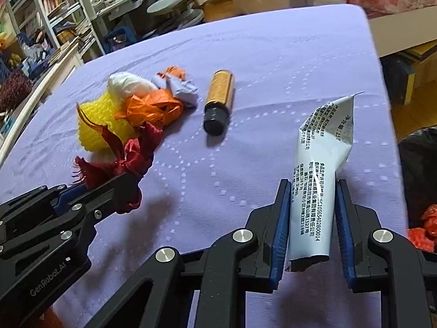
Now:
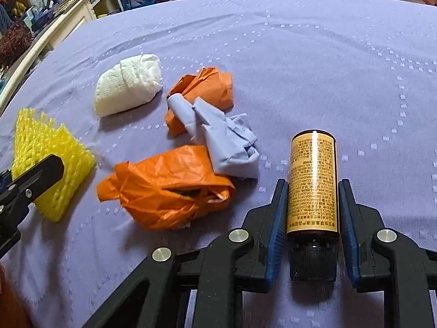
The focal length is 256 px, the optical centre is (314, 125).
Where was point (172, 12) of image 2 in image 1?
[152, 45]
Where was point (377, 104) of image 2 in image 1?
[264, 64]
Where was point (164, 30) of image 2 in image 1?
[148, 56]
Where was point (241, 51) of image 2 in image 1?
[195, 57]
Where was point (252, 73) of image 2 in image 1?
[200, 66]
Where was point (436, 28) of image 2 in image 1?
[322, 17]
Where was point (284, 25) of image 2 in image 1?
[222, 38]
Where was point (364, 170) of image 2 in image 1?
[249, 92]
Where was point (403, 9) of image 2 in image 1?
[302, 12]
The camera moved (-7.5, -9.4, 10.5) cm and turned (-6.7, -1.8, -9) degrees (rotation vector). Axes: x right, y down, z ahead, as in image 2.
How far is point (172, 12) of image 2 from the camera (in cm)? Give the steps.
Same point in image 1: (152, 45)
Lens distortion: too large to triangulate
Estimated depth ≈ 29.3 cm
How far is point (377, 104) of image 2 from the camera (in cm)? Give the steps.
Same point in image 1: (264, 64)
Lens distortion: small
With the camera's turn undone = (264, 64) rotated by (6.7, 1.8, 9) degrees = (283, 25)
Disparity in x = 283 - 377 = -94 px
Pixels from centre = 283 - 314 = -31 px
Depth = (focal length · move right - pixels from centre · move ahead) / disparity = (256 · (-7.5) - (-31) · 10.5) / (-94) = (-1920 - (-325.5)) / (-94) = -1594.5 / (-94) = 17.0 cm
